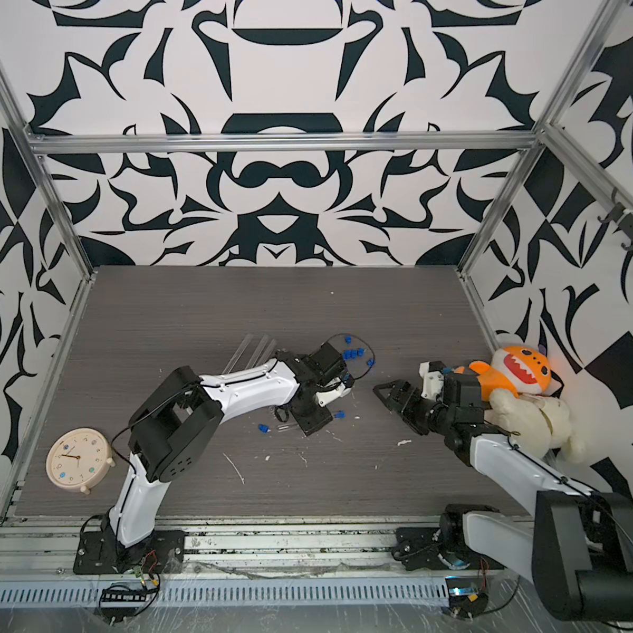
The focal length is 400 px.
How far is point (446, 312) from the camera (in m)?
1.157
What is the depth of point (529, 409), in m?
0.843
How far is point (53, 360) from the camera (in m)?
1.092
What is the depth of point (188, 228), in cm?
116.6
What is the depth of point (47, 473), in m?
0.815
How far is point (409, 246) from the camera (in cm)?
123.8
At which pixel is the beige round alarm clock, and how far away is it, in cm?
(79, 459), 83.9 cm
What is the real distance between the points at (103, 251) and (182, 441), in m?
0.910
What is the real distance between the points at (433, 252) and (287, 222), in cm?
47.1
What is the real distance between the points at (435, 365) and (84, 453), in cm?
77.2
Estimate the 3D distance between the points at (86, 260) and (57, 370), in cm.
36.9
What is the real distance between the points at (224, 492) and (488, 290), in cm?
93.0
